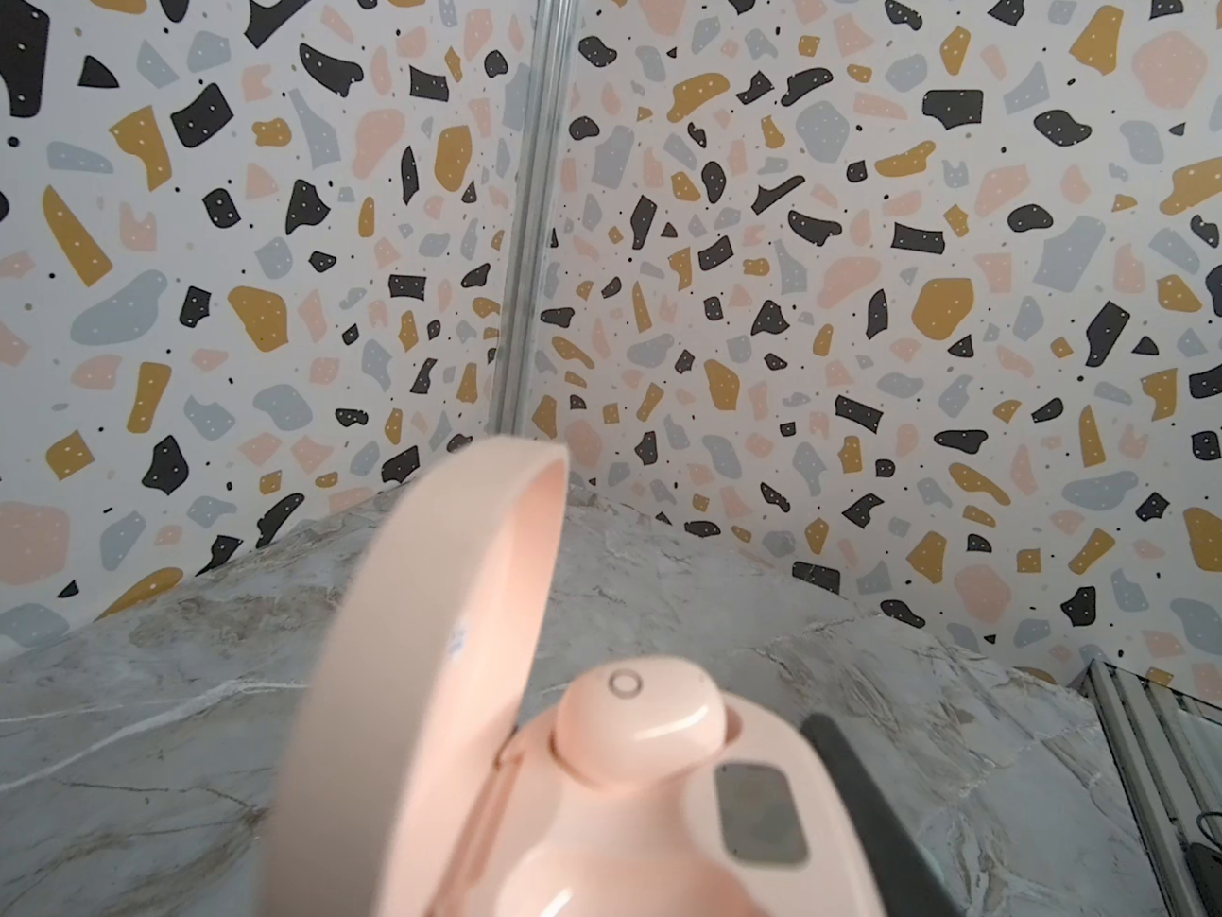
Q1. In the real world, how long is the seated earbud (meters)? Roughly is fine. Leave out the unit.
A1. 0.02

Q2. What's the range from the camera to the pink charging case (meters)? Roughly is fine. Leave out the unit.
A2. 0.06

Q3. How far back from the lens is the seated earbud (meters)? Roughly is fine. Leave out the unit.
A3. 0.08

